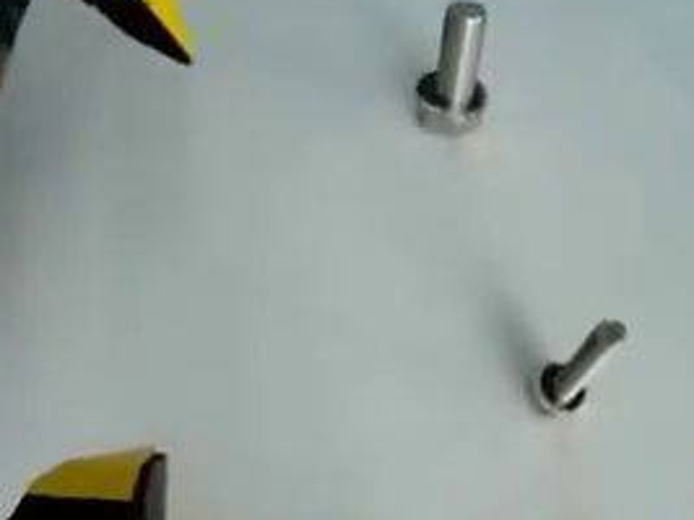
Could you check which is nearer to the camera, the point at 336,292 or the point at 211,471?
(A) the point at 211,471
(B) the point at 336,292
A
In the actual world, the point at 211,471 is how far from the point at 521,19?
(A) 0.327 meters
(B) 0.161 meters
(C) 0.665 meters
(D) 0.079 meters
A
Depth estimate for the point at 411,318, please.
(A) 0.215 meters
(B) 0.107 meters
A
I'd like the distance from the camera to the point at 593,50.
(A) 0.522 meters
(B) 0.318 meters
B
Estimate, in the real 3D scene, the distance from the point at 586,250 to the point at 411,318.
(A) 0.087 meters
(B) 0.043 meters
A
At what distance from the camera does the point at 586,250 appear?
(A) 0.068 meters
(B) 0.231 meters
(C) 0.125 meters
B
